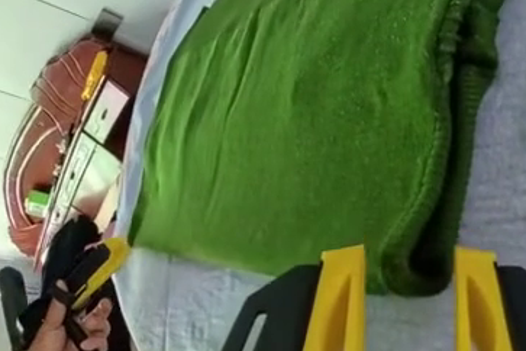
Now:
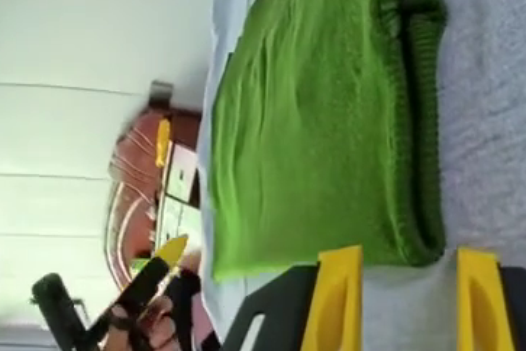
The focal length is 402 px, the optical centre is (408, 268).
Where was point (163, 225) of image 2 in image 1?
[70, 162]
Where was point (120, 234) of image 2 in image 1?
[24, 160]
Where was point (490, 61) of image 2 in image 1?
out of view
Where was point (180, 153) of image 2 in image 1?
[110, 90]
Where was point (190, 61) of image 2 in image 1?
out of view
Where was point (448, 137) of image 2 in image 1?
[473, 198]
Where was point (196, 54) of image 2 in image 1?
out of view
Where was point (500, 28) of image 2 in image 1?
out of view
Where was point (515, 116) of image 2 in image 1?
out of view
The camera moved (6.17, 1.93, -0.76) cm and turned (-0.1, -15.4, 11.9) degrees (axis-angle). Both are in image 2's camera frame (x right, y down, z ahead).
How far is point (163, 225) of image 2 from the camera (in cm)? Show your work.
Match in image 1: (70, 162)
Lens distortion: too large to triangulate
Depth ≈ 193.9 cm
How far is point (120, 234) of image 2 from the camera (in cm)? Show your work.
Match in image 1: (24, 160)
Lens distortion: too large to triangulate
Depth ≈ 212.0 cm
